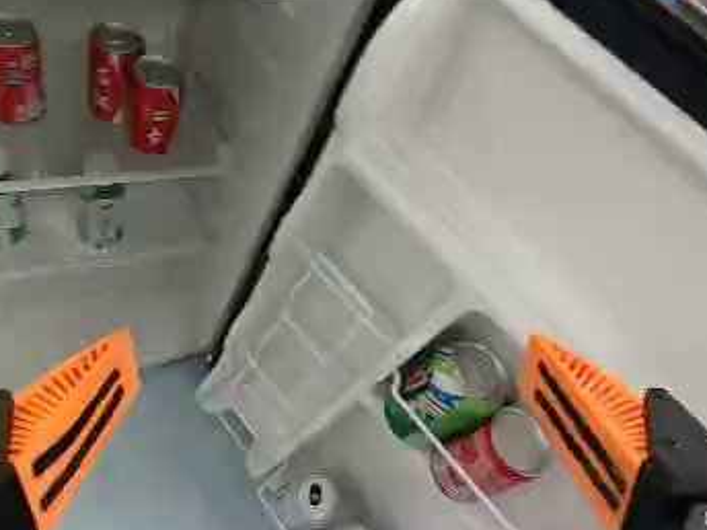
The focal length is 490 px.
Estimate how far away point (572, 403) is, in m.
0.15
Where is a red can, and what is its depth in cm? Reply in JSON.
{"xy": [7, 44], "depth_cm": 46.7}
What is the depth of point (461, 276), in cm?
35.5
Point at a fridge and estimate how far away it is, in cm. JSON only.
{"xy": [449, 132], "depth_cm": 37.7}
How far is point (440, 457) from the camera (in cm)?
44.4
